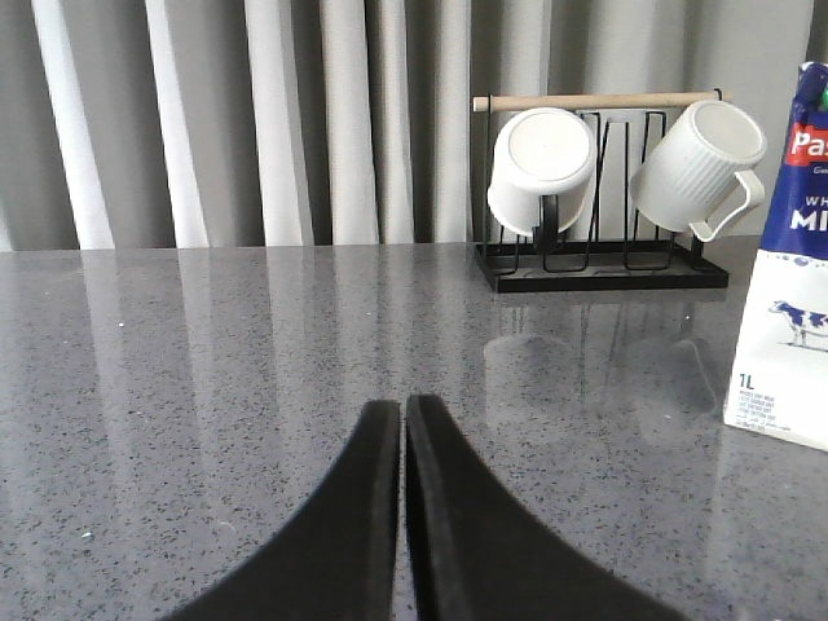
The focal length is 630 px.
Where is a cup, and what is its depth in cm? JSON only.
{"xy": [708, 154], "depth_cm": 54.1}
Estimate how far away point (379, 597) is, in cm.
6.4
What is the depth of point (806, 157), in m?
0.322
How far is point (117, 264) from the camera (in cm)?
71.0
